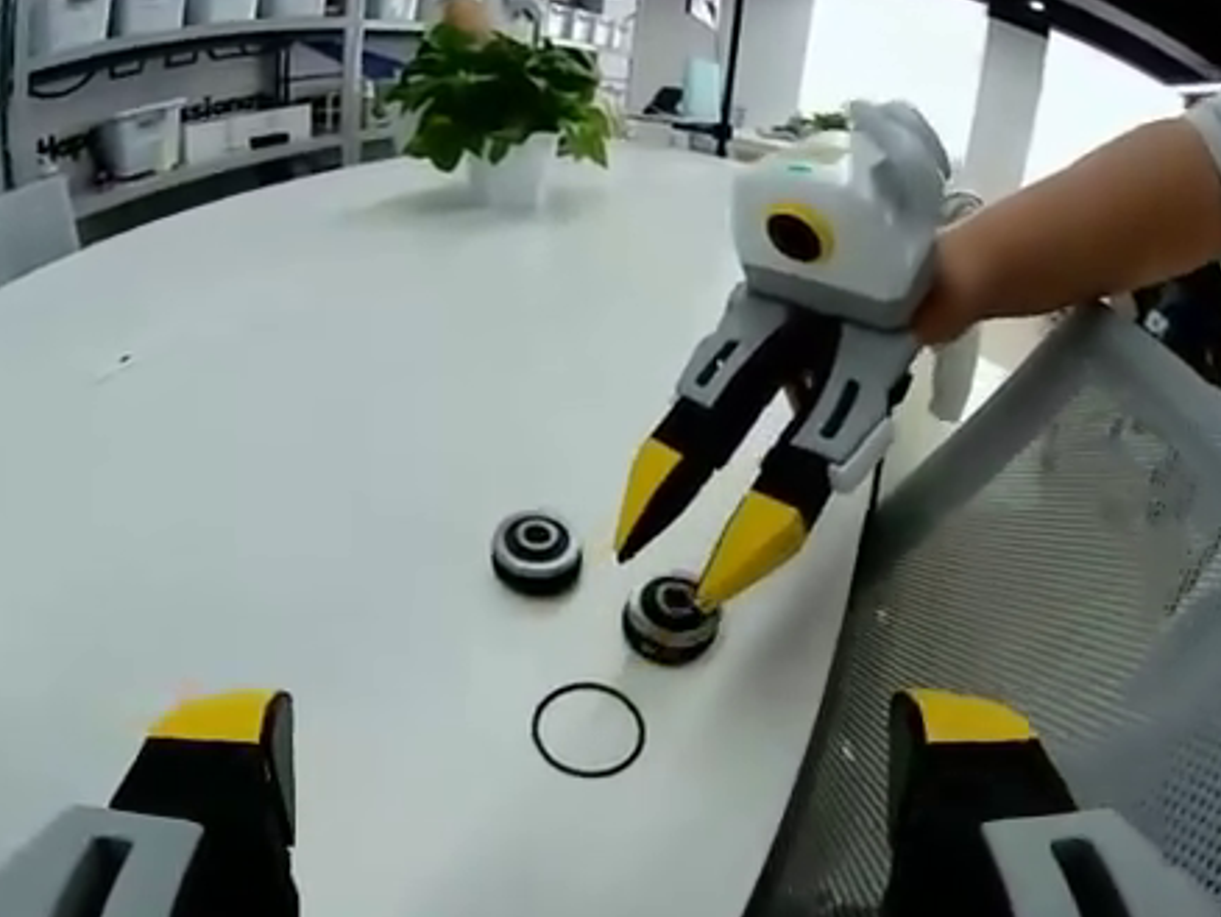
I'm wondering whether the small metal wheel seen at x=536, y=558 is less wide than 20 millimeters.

No

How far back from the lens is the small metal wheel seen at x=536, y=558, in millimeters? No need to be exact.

265

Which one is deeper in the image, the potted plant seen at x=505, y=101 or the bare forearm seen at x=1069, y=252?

potted plant

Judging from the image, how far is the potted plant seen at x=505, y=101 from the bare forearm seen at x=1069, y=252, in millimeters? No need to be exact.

762

